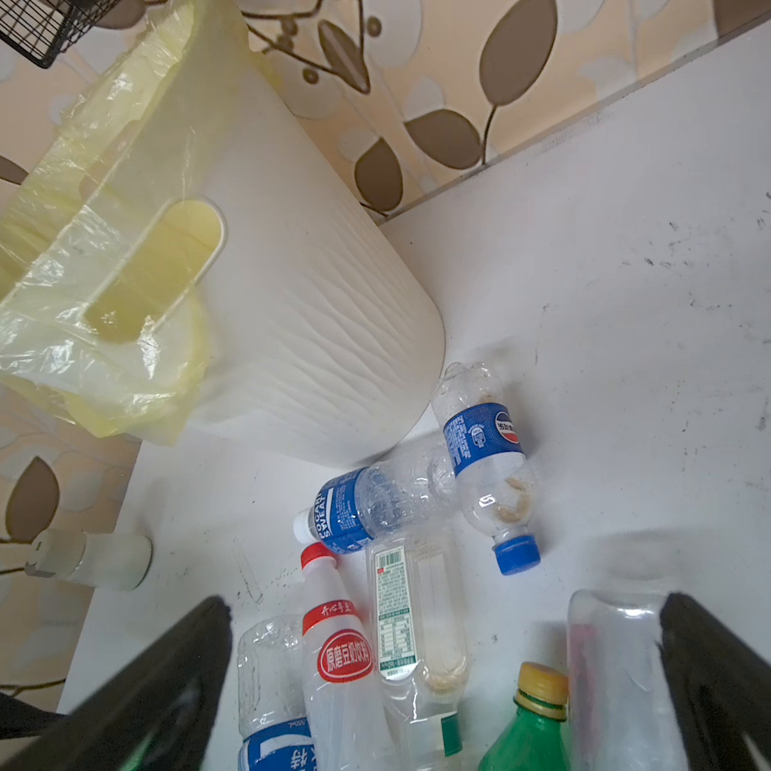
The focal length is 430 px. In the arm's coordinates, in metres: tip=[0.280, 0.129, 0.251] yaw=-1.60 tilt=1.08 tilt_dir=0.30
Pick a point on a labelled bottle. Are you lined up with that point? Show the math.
Labelled bottle: at (390, 493)
Where the gripper would land, going straight down: (639, 644)
Error right in the picture ~ -0.155 m
Error up in the picture ~ 0.095 m
Picture right, in the arm's axes = (cos(yaw), sin(yaw)) = (cos(-1.60), sin(-1.60)) = (-0.029, -1.000)
Picture up, in the arm's axes = (-sin(yaw), cos(yaw)) = (1.000, -0.029)
Move = error right * picture right + error up * picture up = -0.155 * (-0.029, -1.000) + 0.095 * (1.000, -0.029) = (0.099, 0.152) m
Goal = tip + move = (0.280, 0.129) + (0.099, 0.152) = (0.379, 0.281) m
Distance to move = sqrt(0.099**2 + 0.152**2) = 0.181 m
Lined up (within 0.02 m)? 0.181 >= 0.02, so no
